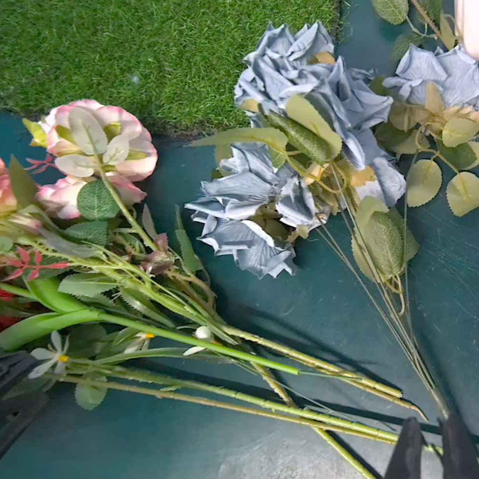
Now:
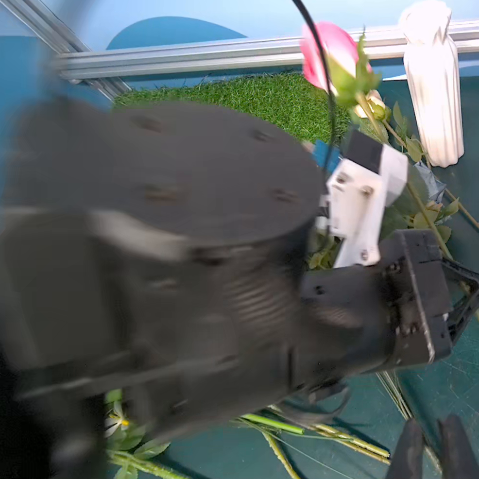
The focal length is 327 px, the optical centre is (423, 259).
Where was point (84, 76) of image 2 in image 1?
out of view
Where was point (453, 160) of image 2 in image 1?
out of view
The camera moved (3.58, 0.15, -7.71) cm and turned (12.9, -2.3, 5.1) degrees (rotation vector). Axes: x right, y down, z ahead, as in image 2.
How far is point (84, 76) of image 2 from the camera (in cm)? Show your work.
Match in image 1: out of view, so can't triangulate
Depth by eye ≈ 60.9 cm
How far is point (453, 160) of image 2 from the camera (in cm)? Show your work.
Match in image 1: out of view, so can't triangulate
Depth by eye ≈ 44.7 cm
